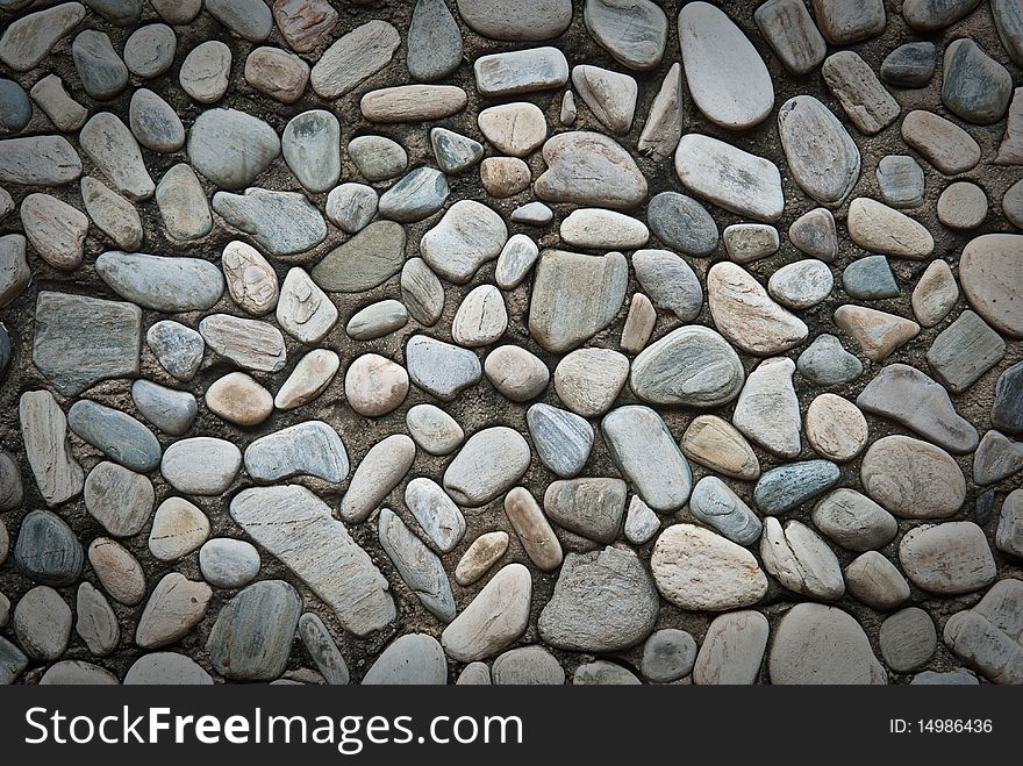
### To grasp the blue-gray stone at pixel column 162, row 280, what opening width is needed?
3 cm.

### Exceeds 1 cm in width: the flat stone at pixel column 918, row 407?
Yep.

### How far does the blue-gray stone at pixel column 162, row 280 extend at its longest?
8 cm.

